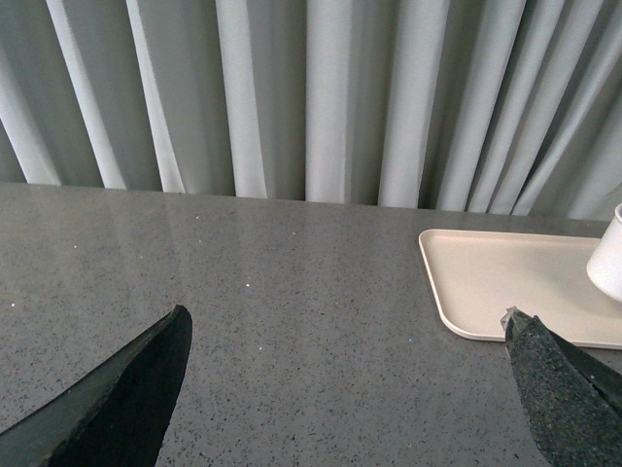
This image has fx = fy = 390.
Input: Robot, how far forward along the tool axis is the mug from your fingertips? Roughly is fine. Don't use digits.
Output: Eleven inches
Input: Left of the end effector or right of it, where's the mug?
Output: Right
